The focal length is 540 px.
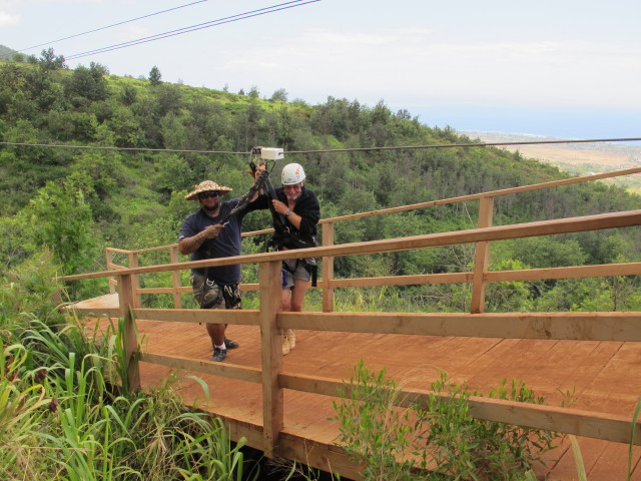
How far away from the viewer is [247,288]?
549 centimetres

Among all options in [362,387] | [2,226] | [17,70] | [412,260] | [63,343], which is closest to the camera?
[362,387]

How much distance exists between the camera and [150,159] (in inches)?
1869

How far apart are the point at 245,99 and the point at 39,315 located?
218 ft

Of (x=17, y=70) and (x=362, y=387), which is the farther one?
(x=17, y=70)

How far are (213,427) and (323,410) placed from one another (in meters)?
0.66

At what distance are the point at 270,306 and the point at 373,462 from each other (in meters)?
0.96

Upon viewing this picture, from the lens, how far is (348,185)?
46188mm

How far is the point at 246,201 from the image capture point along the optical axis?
402 centimetres

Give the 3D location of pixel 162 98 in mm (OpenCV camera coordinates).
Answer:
(-15092, -13559, 51688)

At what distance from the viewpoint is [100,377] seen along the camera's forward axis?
3.45m

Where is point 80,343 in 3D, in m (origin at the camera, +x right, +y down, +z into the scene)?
(-1.80, 0.77, 4.05)

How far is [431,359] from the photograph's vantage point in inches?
140

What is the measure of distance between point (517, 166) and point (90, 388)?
209ft

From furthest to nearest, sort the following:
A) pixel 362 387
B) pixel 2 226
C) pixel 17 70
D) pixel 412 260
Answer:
pixel 17 70 > pixel 412 260 > pixel 2 226 > pixel 362 387

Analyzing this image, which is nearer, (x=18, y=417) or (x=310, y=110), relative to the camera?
(x=18, y=417)

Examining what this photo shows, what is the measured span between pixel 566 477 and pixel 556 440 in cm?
28

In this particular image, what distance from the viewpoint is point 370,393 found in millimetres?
2115

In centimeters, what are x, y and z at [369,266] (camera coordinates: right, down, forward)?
(196, 103, 2183)

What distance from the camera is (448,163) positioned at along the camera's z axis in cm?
5703

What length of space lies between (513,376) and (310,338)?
5.94ft

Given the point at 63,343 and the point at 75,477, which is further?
the point at 63,343

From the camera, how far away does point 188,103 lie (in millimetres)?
53594
